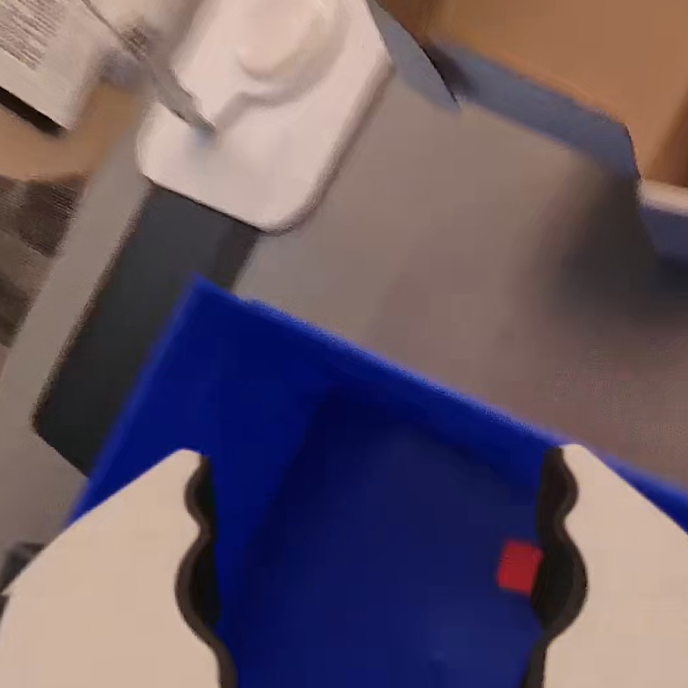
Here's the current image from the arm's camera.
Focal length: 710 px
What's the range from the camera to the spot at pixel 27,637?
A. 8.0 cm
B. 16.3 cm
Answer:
A
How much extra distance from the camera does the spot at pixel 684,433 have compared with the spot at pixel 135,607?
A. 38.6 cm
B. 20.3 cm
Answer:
B
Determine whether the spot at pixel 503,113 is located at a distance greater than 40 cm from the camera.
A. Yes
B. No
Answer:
B
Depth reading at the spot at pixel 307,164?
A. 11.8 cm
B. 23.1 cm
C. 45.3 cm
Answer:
C
